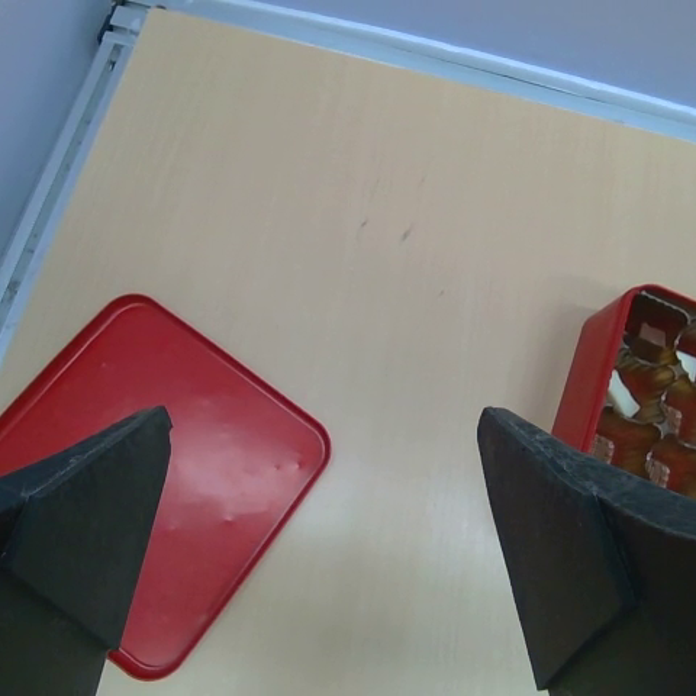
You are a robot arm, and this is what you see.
lateral correction for the red lid located at (250, 453): Left
